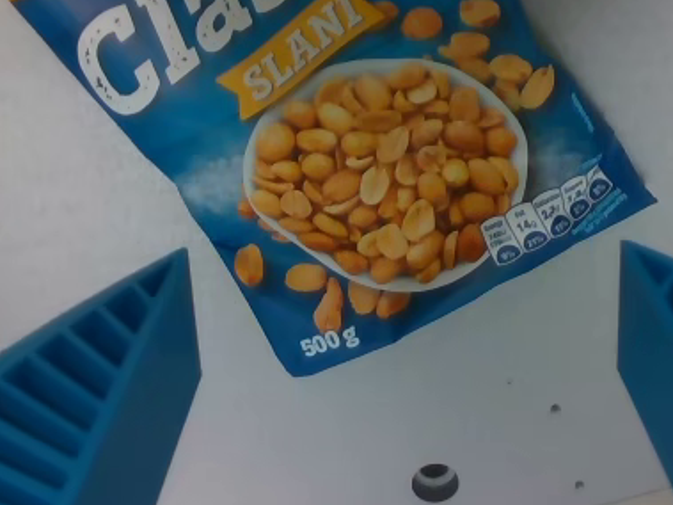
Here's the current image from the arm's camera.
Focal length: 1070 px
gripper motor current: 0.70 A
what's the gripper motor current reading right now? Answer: 0.70 A
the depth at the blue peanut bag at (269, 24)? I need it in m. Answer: roughly 0.277 meters
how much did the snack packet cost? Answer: can't tell the price from the photo.
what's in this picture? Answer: a blue bag of peanuts lies on a pale surface with holes in it, with blue gripper fingers poking in at both sides.
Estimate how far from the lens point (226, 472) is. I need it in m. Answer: roughly 0.373 meters
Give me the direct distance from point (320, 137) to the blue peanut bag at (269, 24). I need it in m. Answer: roughly 0.034 meters
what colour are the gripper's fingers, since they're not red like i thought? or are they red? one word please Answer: blue
